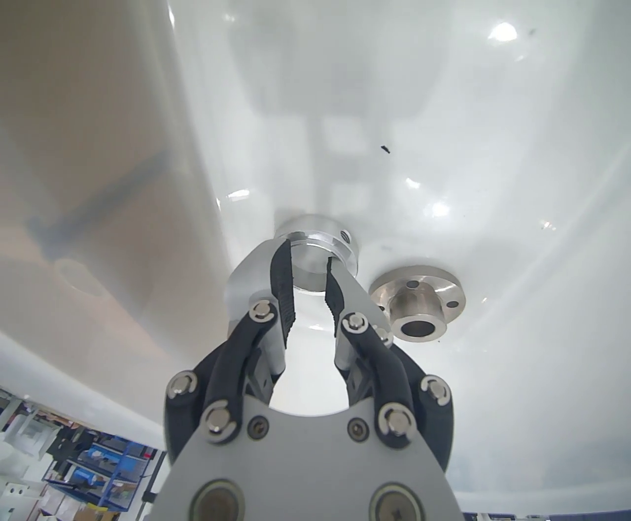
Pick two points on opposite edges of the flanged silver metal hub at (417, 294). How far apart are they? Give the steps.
True size ≈ 4.5 cm
Opposite edges: (400, 267), (443, 334)
Size in pixels = √((443 - 400)² + (334 - 267)²) = 80 px
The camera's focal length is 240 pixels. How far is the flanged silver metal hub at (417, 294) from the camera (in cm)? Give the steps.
Depth = focal length · true size / size in pixels = 240 · 4.5 / 80 = 13.5 cm
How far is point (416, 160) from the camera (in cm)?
9.5
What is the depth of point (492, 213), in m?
0.104
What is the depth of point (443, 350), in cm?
18.8
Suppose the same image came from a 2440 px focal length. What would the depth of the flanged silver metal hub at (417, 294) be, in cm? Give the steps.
Depth = focal length · true size / size in pixels = 2440 · 4.5 / 80 = 137.2 cm
